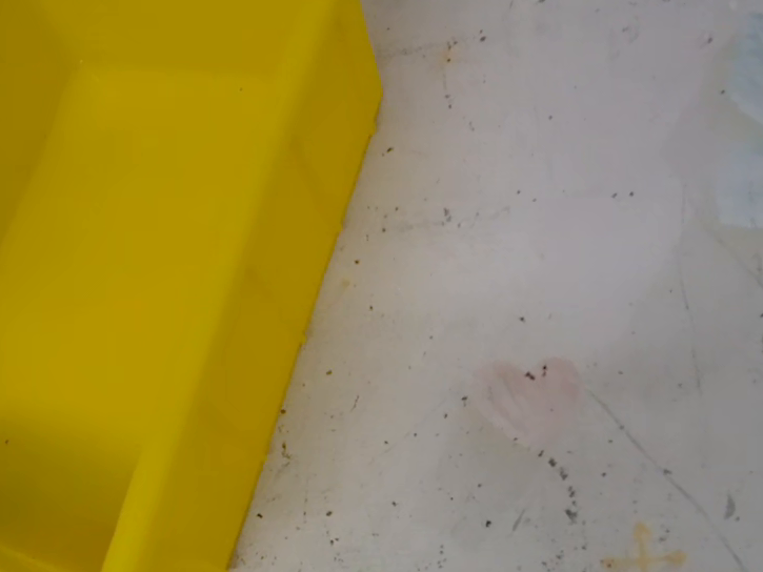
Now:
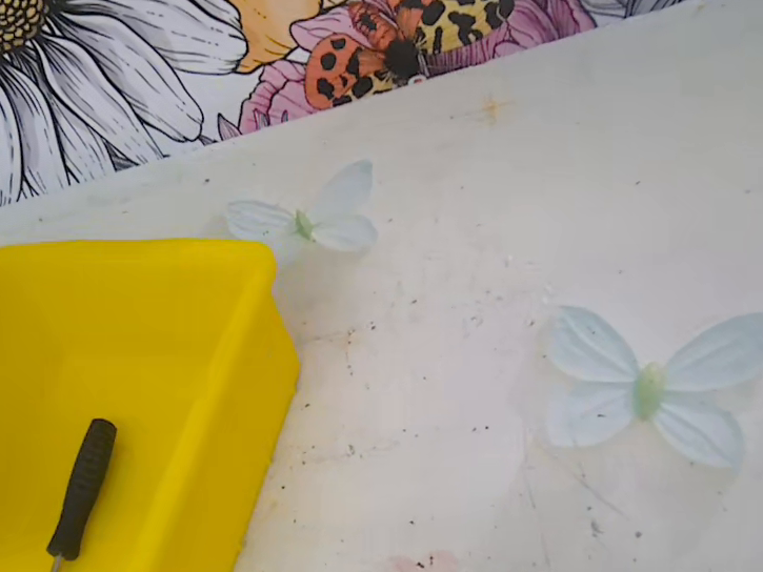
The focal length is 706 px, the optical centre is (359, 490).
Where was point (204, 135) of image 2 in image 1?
out of view
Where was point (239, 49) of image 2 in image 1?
out of view
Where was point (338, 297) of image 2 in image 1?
out of view
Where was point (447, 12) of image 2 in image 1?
out of view
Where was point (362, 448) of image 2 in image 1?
[460, 215]
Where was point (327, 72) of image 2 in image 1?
out of view
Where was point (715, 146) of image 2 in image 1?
out of view
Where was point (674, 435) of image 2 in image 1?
out of view
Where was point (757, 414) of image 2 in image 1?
out of view
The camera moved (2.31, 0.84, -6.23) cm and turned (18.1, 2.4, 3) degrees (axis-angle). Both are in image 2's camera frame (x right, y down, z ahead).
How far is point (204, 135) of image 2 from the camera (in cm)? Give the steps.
In image 1: out of view, so can't triangulate
Depth: about 54.7 cm
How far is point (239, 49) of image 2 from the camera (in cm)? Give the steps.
In image 1: out of view, so can't triangulate
Depth: about 50.1 cm
